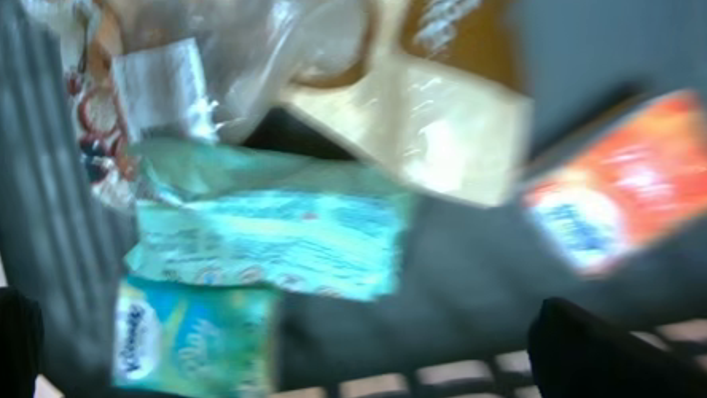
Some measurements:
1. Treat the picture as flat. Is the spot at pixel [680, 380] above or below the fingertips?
Below.
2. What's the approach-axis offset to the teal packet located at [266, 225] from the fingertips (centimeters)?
Roughly 11.6 centimeters.
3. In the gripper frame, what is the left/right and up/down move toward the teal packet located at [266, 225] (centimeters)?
Left: 0.7 centimeters, down: 6.1 centimeters.
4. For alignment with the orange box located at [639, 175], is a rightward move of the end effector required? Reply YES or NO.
YES.
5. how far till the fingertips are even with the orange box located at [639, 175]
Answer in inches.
Roughly 4.9 inches.
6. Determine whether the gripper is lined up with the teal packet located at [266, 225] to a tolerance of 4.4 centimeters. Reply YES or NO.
NO.
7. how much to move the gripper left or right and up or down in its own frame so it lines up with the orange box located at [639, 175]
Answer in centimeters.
Right: 15.6 centimeters, down: 4.1 centimeters.
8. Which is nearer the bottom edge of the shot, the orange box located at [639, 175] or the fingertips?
The fingertips.
